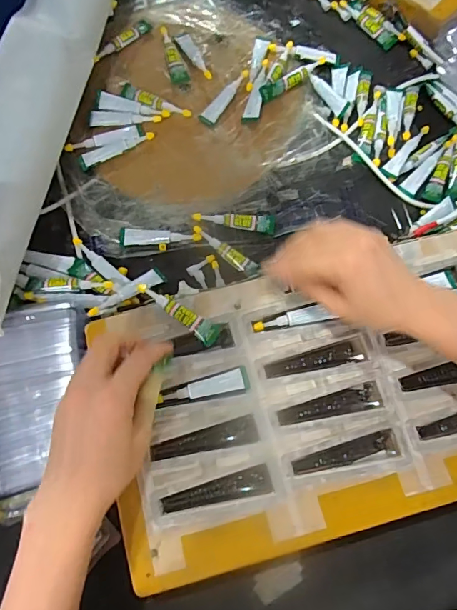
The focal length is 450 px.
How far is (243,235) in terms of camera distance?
0.47 meters

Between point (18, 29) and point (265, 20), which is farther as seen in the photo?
point (265, 20)

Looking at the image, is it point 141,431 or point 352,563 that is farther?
point 352,563

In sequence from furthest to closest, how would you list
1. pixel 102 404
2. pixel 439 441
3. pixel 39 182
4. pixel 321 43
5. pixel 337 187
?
pixel 321 43
pixel 337 187
pixel 39 182
pixel 439 441
pixel 102 404

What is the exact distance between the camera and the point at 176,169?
18.80 inches

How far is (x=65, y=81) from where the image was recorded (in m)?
0.44

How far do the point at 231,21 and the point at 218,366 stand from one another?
0.42 m

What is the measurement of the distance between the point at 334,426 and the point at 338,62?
0.41 m

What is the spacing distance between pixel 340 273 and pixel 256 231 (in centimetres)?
14.2

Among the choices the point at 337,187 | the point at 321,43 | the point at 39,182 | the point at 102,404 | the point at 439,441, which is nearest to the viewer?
the point at 102,404

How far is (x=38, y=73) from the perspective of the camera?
0.41 metres

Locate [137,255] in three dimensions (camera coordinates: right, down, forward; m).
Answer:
(-0.092, -0.050, 0.453)

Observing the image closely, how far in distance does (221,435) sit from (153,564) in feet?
0.36

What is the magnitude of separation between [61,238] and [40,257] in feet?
0.09

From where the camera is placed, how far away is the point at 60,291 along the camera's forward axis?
16.65 inches

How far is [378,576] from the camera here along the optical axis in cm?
38.3

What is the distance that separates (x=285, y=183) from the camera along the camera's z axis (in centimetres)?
48.2

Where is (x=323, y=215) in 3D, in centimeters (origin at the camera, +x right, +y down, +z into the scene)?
(10.0, -9.4, 47.2)

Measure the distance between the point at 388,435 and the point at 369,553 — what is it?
0.339 ft

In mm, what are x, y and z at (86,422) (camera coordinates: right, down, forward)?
(-93, 77, 294)

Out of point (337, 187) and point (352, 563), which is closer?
point (352, 563)

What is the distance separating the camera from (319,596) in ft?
1.24

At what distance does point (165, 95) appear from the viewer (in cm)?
48.9
